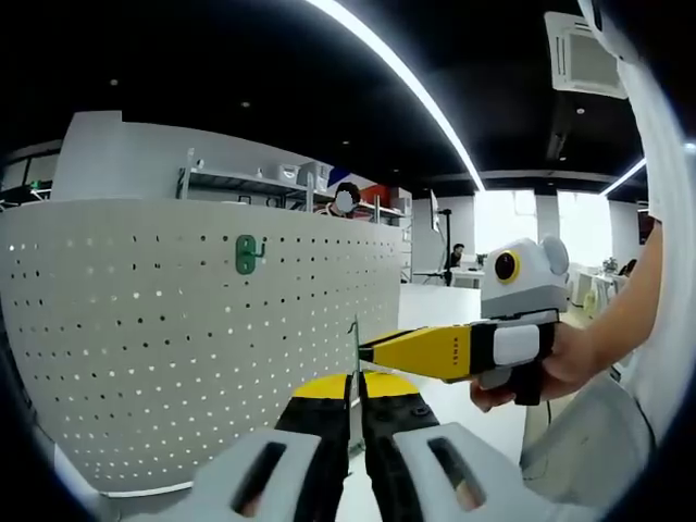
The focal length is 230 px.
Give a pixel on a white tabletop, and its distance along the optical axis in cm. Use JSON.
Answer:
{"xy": [435, 315], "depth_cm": 106.8}

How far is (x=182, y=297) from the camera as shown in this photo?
0.184 metres

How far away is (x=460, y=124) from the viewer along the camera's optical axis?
8.675ft

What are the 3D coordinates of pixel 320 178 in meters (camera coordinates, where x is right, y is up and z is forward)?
(-0.408, 1.161, 2.891)

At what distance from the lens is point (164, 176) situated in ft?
5.696

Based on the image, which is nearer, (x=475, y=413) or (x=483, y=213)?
(x=475, y=413)

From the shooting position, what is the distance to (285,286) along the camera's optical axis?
11.35 inches

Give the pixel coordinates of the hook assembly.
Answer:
(355, 346)

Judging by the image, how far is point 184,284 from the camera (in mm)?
186

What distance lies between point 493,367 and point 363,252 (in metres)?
0.332

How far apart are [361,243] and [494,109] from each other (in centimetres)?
326.3

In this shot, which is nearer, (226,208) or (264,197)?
(226,208)

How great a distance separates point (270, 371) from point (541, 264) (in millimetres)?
322

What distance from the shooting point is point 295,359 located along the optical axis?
30.4 centimetres

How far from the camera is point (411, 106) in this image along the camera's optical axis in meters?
2.352

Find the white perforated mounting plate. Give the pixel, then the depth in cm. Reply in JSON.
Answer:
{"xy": [163, 359], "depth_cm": 16.3}

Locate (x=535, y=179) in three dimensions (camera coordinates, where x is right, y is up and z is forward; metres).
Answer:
(4.249, 1.985, 3.736)

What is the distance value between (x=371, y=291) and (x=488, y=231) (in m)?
5.337

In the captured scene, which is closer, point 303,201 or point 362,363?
point 362,363

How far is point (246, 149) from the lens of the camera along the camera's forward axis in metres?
2.489
